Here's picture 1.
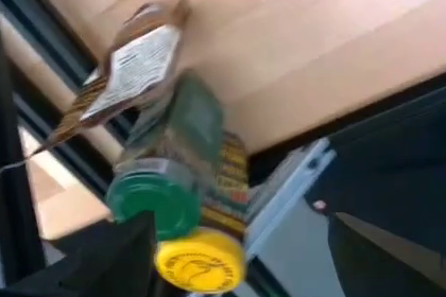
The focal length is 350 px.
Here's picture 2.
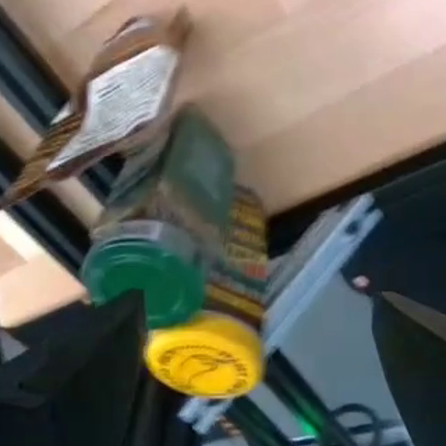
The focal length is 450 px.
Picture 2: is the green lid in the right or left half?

Left.

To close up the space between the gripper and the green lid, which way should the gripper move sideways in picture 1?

Left.

